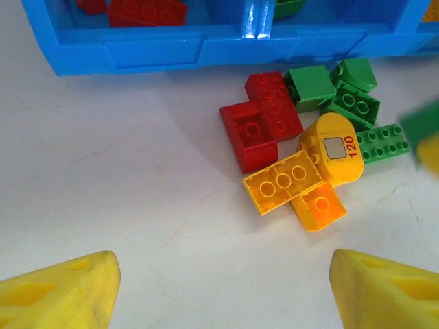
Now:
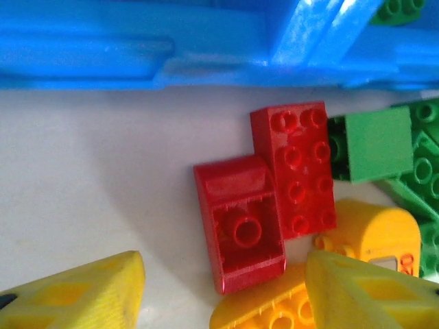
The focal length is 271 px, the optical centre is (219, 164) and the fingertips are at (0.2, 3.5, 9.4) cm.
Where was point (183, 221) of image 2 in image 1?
[218, 139]
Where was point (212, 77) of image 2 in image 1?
[221, 53]
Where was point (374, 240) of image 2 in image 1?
[324, 128]
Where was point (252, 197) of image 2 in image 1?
[251, 111]
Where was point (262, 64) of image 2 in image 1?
[239, 39]
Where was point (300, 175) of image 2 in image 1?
[274, 102]
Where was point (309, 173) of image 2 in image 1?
[279, 101]
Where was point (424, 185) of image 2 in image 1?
[352, 107]
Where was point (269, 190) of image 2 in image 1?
[259, 108]
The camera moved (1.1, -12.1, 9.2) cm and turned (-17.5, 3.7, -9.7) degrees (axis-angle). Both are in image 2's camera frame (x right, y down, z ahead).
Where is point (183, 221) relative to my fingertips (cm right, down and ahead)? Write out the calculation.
Match in image 1: (218, 139)
Lens distortion: small
Corrected for the turn = (218, 139) rotated by (17.5, -3.7, 9.7) degrees = (212, 49)
Shift in y = 49 - 221 = -172 px
Pixels from centre = 49 - 164 = -115 px
Depth = (focal length * move down - pixels from centre * move ahead) / shift = (271 * (-12.1) - (-115) * 9.2) / (-172) = (-3279.1 - (-1058)) / (-172) = -2221.1 / (-172) = 12.9 cm
Right of the camera = (x - centre x) * depth / focal length = (183 - 219) * 12.9 / 271 = -1.7 cm
Down from the camera = (y - centre y) * depth / focal length = (221 - 164) * 12.9 / 271 = 2.7 cm
Offset = (right, down, depth) - fingertips = (-1.7, 2.7, 12.9) - (0.2, 3.5, 9.4) = (-1.9, -0.8, 3.5) cm
Is that point where the fingertips would close? no
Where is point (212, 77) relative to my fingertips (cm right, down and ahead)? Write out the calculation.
Match in image 1: (221, 53)
Lens distortion: small
Corrected for the turn = (221, 53) rotated by (17.5, -3.7, 9.7) degrees = (233, -60)
Shift in y = -60 - 77 = -137 px
Pixels from centre = -60 - 164 = -224 px
Depth = (focal length * move down - pixels from centre * move ahead) / shift = (271 * (-12.1) - (-224) * 9.2) / (-137) = (-3279.1 - (-2060.8)) / (-137) = -1218.3 / (-137) = 8.9 cm
Right of the camera = (x - centre x) * depth / focal length = (212 - 219) * 8.9 / 271 = -0.2 cm
Down from the camera = (y - centre y) * depth / focal length = (77 - 164) * 8.9 / 271 = -2.9 cm
Offset = (right, down, depth) - fingertips = (-0.2, -2.9, 8.9) - (0.2, 3.5, 9.4) = (-0.4, -6.4, -0.5) cm
Is that point where the fingertips would close? no
